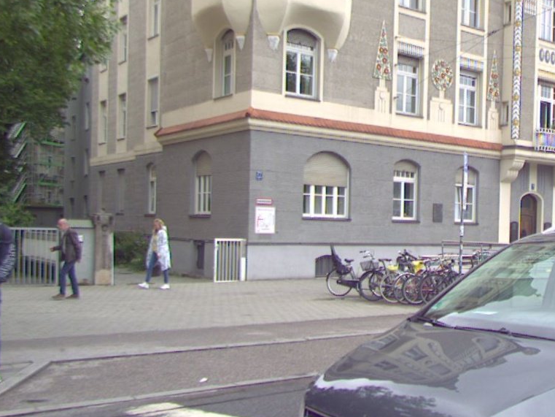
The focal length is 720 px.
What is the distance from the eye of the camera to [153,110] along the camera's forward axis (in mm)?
33105

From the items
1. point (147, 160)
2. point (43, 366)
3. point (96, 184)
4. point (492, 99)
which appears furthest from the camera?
point (96, 184)

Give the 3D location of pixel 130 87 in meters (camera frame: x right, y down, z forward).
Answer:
(-6.95, -5.62, 36.93)

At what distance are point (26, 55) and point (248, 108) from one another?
516 inches

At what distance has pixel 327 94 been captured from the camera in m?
24.1

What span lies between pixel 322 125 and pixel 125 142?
53.8 feet

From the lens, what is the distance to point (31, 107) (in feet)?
149

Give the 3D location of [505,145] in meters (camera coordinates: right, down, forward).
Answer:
(9.18, -2.47, 28.31)

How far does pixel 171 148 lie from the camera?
91.7 feet

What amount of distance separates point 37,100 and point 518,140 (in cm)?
2878

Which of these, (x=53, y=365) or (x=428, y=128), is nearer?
(x=53, y=365)

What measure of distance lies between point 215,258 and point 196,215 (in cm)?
417

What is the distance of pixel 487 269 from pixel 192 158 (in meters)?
22.6

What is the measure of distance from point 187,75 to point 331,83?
5.58 m

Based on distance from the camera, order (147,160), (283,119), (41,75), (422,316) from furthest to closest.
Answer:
(41,75) > (147,160) > (283,119) > (422,316)

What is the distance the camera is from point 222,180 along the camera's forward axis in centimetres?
2426

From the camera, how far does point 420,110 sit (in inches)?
1044

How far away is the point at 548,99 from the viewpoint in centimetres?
3149

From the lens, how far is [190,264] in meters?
26.1

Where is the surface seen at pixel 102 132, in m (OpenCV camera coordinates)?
(-9.27, -3.93, 41.31)

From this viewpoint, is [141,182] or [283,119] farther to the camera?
[141,182]

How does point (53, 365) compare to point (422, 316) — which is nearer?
point (422, 316)

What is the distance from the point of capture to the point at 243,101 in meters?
23.1
